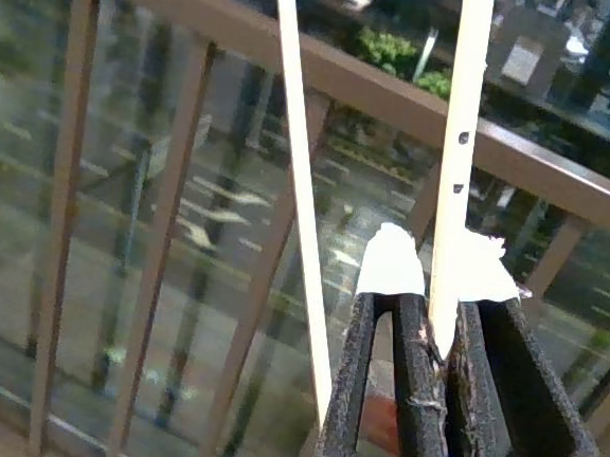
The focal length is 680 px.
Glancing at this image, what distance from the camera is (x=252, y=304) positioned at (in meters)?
0.803

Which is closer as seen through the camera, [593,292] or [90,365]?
[593,292]

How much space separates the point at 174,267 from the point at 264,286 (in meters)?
0.122

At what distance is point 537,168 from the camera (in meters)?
0.529

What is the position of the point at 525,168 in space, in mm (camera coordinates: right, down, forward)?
(175, -48, 532)

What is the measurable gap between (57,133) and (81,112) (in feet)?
0.175

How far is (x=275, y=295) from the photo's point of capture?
79.1 cm

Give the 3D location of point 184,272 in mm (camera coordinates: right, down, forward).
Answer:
(-141, 53, 832)

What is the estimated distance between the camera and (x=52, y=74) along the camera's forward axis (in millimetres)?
766

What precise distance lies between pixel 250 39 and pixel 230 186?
0.190 m

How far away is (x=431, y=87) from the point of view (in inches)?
22.87

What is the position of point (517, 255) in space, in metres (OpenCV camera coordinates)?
(0.200, 0.025, 0.628)

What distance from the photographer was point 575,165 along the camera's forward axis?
527 mm

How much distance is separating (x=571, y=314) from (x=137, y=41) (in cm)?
50.0

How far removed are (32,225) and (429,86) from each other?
55.7cm

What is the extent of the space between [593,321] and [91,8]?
1.854ft

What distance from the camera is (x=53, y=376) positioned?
1023 mm

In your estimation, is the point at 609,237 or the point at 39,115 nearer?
the point at 609,237

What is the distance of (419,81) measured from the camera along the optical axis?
0.584 meters

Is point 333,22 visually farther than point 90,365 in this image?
No

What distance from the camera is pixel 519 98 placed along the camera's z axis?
0.562m
